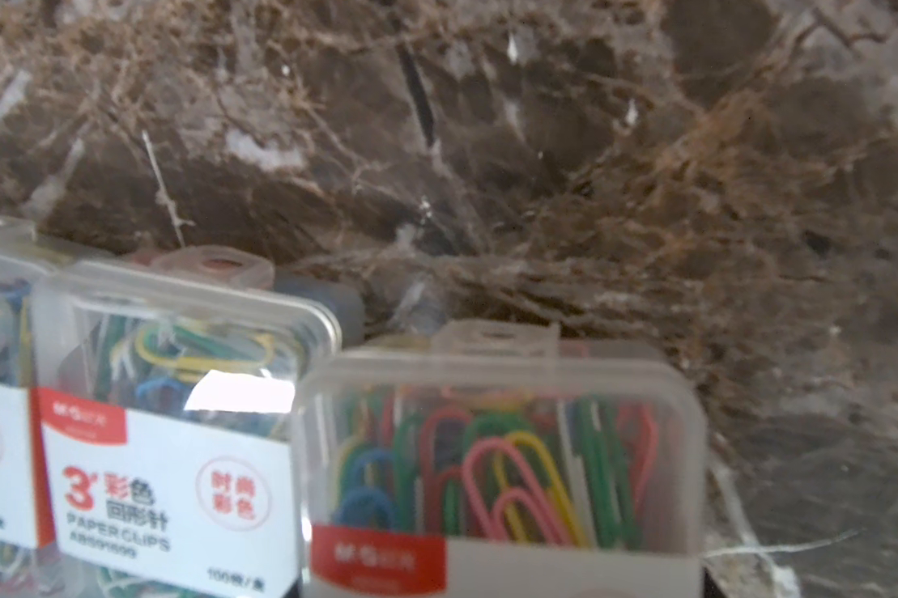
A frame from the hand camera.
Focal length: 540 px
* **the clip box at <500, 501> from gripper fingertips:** 40 millimetres.
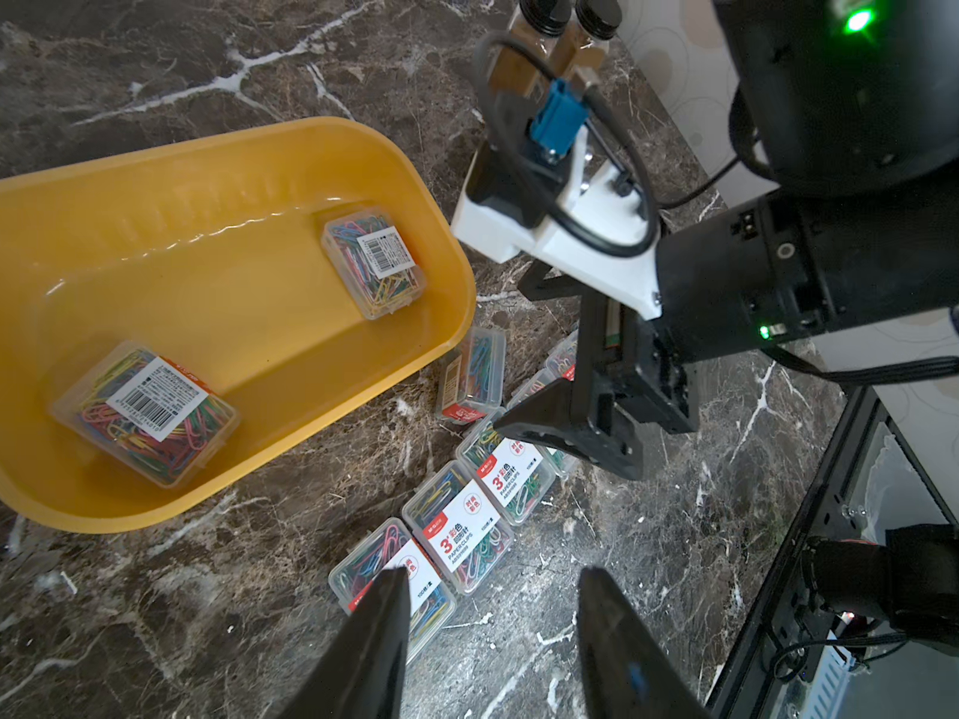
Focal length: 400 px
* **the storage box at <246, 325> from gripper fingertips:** 245 millimetres.
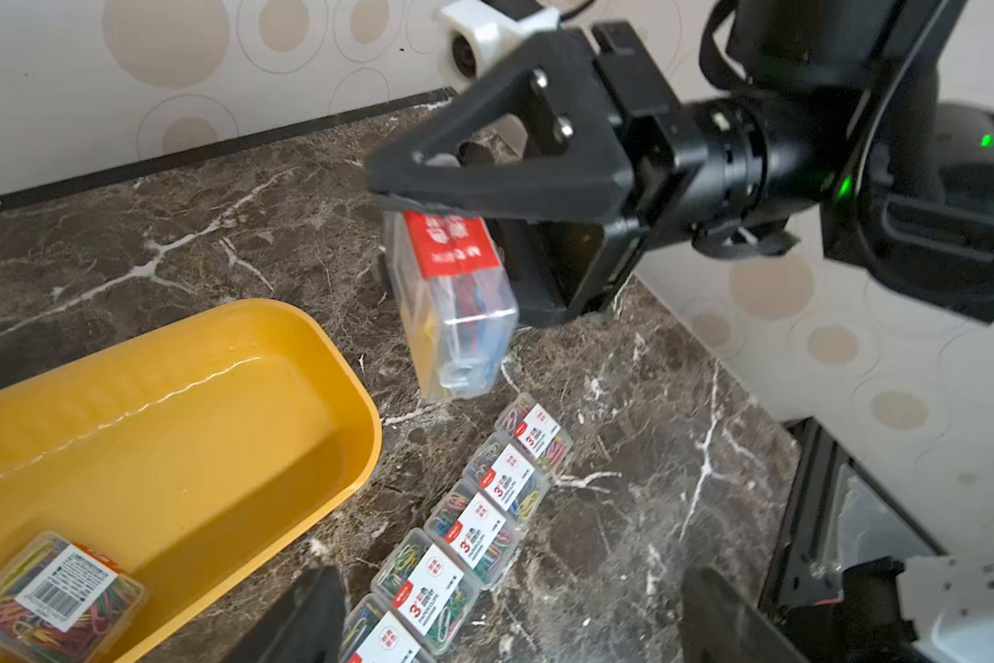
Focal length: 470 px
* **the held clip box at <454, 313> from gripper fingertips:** 68 millimetres.
